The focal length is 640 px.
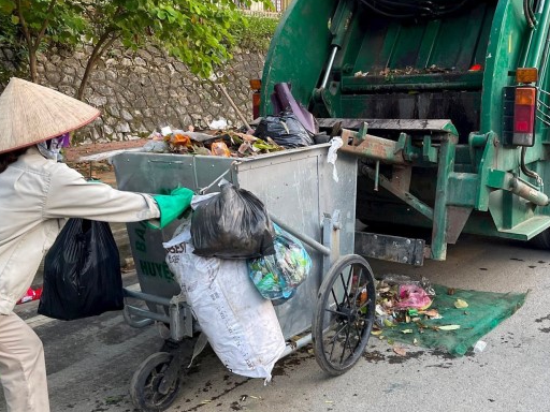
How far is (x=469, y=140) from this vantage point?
371cm

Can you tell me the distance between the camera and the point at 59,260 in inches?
108

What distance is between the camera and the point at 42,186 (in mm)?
2367

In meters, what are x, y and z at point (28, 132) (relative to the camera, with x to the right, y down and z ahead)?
(-0.89, -0.27, 2.35)

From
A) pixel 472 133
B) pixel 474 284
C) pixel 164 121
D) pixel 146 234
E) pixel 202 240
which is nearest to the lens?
pixel 202 240

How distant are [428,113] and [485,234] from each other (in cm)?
95

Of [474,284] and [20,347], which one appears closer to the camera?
[20,347]

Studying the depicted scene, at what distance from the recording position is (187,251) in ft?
8.52

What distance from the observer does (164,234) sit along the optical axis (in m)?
3.04

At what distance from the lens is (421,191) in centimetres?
425

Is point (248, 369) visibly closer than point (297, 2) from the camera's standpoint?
Yes

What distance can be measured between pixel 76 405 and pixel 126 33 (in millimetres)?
4118

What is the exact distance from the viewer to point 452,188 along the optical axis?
3.70 metres

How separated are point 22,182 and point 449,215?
2.43 metres

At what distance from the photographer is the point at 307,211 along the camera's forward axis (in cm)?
309

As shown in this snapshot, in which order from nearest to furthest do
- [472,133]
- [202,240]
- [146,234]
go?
[202,240] → [146,234] → [472,133]

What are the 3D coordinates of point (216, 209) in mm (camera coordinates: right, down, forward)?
(-223, 13, 2468)

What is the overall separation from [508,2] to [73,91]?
8.38 meters

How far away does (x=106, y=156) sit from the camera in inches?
123

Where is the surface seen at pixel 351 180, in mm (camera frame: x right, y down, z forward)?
(411, -136, 3401)

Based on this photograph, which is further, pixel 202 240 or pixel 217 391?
pixel 217 391

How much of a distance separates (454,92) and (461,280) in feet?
4.50

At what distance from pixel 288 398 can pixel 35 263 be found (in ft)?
4.42
